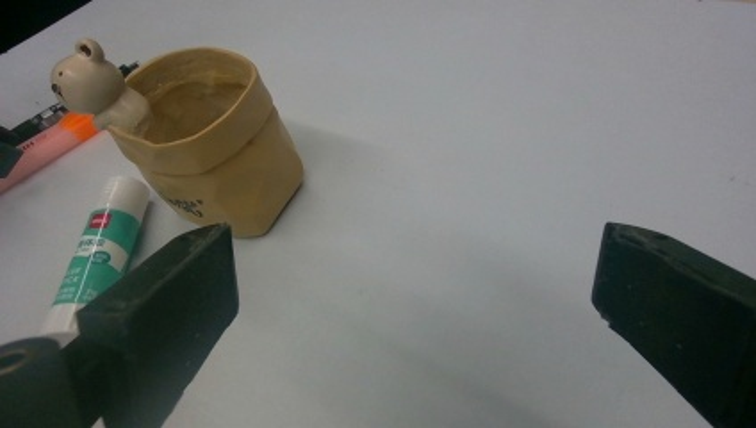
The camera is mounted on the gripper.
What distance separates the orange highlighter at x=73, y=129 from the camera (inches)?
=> Around 11.5in.
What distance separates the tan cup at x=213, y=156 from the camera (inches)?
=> Around 6.5in.
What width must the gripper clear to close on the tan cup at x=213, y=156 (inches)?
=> Around 2.8in.
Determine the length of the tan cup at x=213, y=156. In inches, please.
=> Around 4.0in.
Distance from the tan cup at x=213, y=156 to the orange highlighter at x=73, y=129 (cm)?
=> Around 20.8cm.
